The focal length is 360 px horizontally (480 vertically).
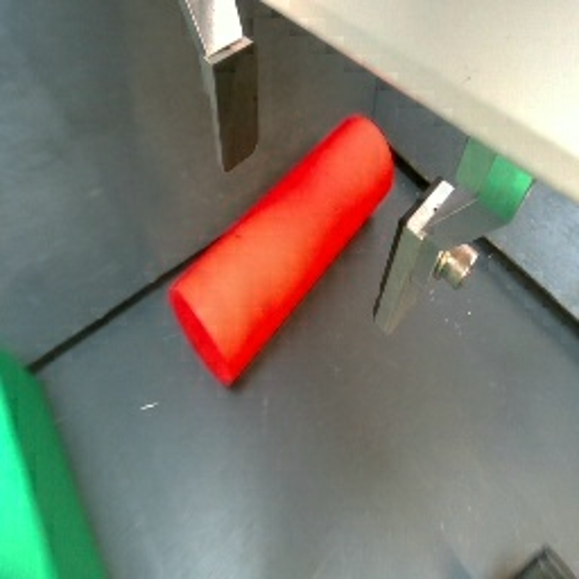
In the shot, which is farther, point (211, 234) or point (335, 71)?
point (335, 71)

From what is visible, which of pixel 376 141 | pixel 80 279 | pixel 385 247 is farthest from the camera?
pixel 385 247

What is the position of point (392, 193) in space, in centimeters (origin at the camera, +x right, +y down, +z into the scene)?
(8.5, -5.7, 27.4)

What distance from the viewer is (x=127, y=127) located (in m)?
0.207

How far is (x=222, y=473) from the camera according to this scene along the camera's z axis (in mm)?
182

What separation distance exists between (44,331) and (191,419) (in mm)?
92

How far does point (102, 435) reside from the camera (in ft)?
0.619

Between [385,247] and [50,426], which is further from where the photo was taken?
[385,247]

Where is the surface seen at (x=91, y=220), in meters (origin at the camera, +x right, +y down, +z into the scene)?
(-0.110, -0.031, 0.203)

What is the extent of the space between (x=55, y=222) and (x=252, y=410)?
13.5cm

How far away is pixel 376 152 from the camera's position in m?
0.228

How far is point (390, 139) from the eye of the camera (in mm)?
285

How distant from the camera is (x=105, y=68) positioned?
19.8 cm

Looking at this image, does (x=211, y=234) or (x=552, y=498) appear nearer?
(x=552, y=498)

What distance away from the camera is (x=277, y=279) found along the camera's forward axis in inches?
7.39

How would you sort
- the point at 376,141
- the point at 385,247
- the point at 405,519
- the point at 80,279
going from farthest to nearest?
the point at 385,247, the point at 376,141, the point at 80,279, the point at 405,519

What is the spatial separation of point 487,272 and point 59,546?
0.265 metres

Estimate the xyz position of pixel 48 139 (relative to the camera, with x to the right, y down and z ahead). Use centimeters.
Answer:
(-12.7, -6.2, 19.0)

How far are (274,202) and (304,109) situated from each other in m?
0.088

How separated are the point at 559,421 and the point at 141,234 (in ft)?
0.844

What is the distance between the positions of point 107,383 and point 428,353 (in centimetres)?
19.0

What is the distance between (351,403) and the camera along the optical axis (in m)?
0.200

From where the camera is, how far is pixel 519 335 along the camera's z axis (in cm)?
22.2
